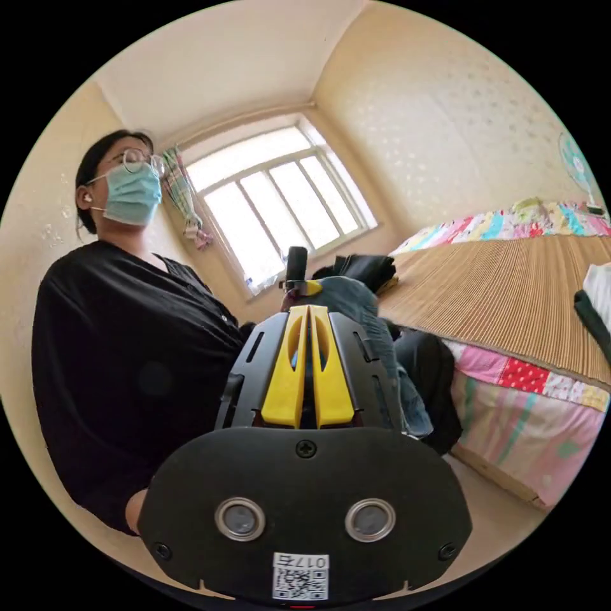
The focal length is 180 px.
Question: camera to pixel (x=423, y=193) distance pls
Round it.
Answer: 1.7 meters.

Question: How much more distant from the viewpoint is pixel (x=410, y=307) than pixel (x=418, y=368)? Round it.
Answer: 0.4 meters.

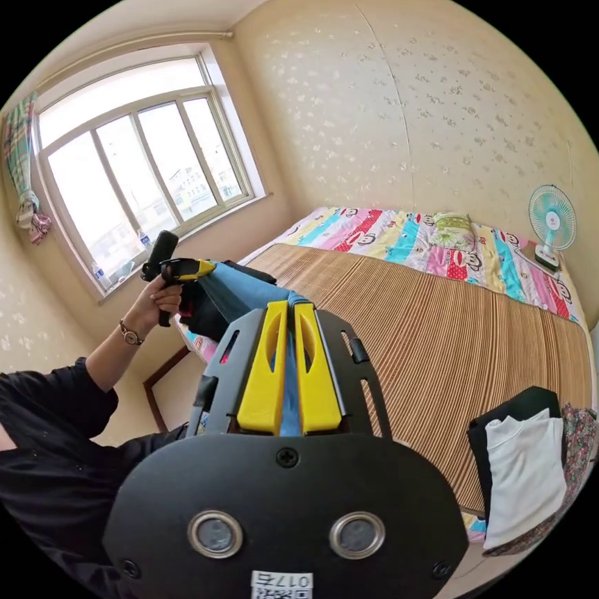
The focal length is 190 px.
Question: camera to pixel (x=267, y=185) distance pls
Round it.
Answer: 2.2 meters.

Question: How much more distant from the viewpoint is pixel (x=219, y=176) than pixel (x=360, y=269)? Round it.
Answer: 0.8 meters.

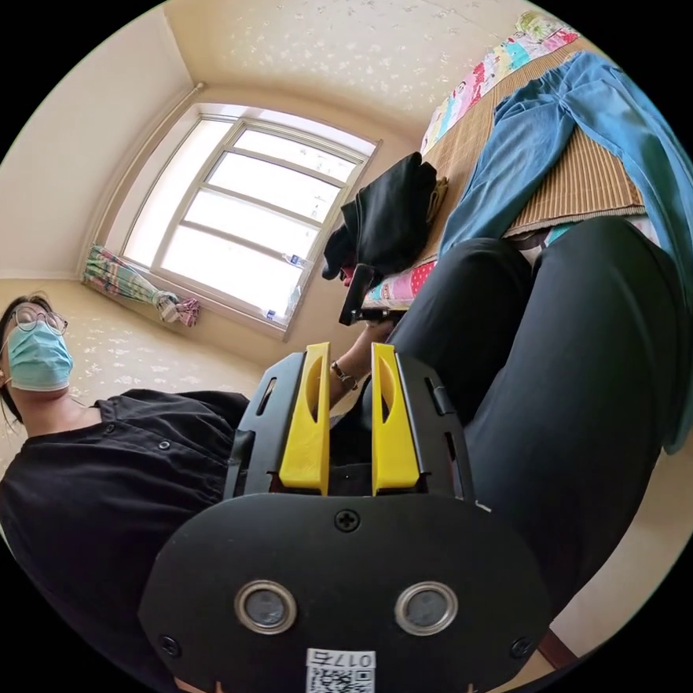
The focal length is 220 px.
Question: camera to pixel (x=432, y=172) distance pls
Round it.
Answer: 0.6 meters.

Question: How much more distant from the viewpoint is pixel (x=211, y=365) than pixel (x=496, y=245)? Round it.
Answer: 1.2 meters.

